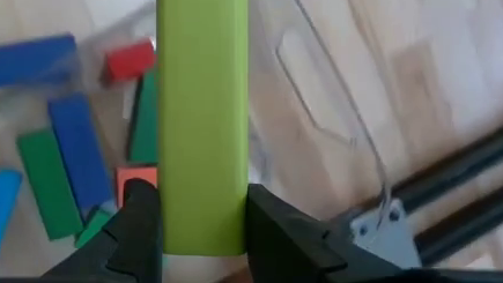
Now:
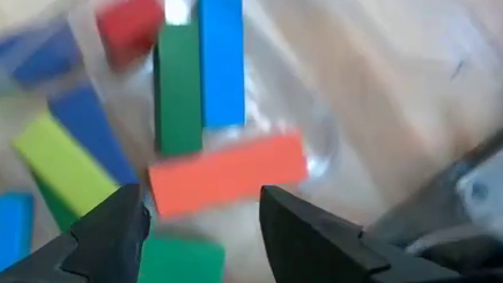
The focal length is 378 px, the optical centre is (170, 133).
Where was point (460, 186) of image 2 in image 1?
[351, 226]
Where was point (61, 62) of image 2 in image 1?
[64, 75]
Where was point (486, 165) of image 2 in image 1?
[372, 213]
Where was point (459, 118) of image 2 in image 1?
[363, 173]
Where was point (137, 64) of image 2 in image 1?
[125, 84]
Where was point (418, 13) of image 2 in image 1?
[348, 87]
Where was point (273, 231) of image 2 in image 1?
on the gripper
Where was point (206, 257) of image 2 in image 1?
hidden
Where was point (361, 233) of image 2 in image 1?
on the gripper
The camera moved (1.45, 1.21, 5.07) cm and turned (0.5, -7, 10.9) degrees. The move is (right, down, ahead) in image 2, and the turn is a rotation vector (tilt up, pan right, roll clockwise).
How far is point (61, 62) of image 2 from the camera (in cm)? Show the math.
In image 1: (64, 75)
Lens distortion: small
Without the rotation = (64, 75) rotated by (-0.5, 7, -10.9) degrees = (104, 96)
Parallax in x = 104 − 61 = 43 px
Pixels from centre = 104 − 170 = -66 px
Depth = (focal length × move right − pixels from centre × move ahead) ÷ parallax = (378 × 1.45 − (-66) × 5.07) ÷ 43 = (548.1 − (-334.62)) ÷ 43 = 882.72 ÷ 43 = 20.5 cm
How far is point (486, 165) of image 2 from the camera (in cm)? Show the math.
In image 1: (372, 213)
Lens distortion: small
Without the rotation = (372, 213) rotated by (-0.5, 7, -10.9) degrees = (449, 175)
Parallax in x = 449 − 486 = -37 px
Pixels from centre = 449 − 170 = 279 px
Depth = (focal length × move right − pixels from centre × move ahead) ÷ parallax = (378 × 1.45 − 279 × 5.07) ÷ (-37) = (548.1 − 1414.53) ÷ (-37) = -866.43 ÷ (-37) = 23.4 cm
